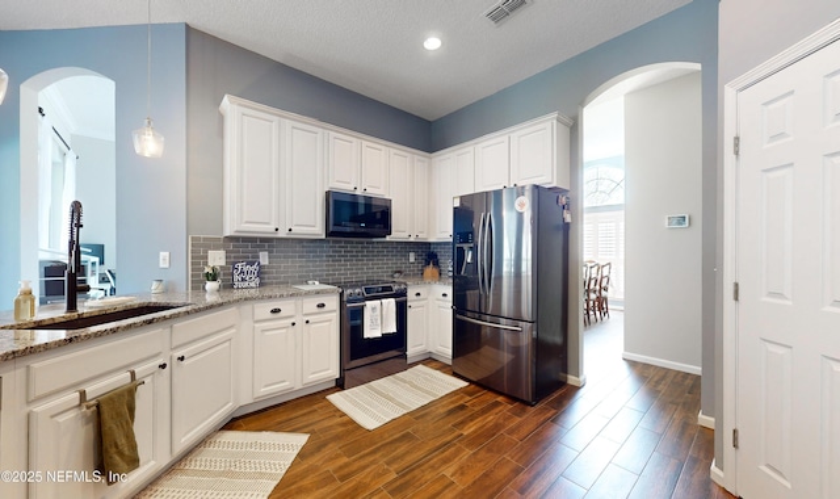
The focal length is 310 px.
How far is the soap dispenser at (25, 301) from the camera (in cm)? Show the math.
Endpoints: (24, 280), (24, 321)
True size: about 20.3 cm
Size in the image = 321 - 280 = 41 px
Depth = focal length * true size / size in the image = 310 * 20.3 / 41 = 153.5 cm
